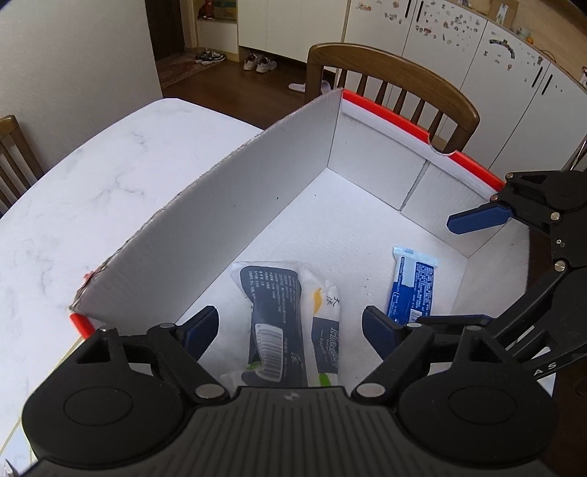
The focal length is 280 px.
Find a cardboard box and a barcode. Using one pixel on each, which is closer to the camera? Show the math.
Cardboard box: pixel (343, 181), depth ≈ 30.8 cm
Barcode: pixel (270, 337), depth ≈ 15.0 cm
Compare the depths: 15.0 < 30.8
Answer: barcode
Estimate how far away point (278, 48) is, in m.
1.76
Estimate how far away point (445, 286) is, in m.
0.25
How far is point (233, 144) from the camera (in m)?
0.34
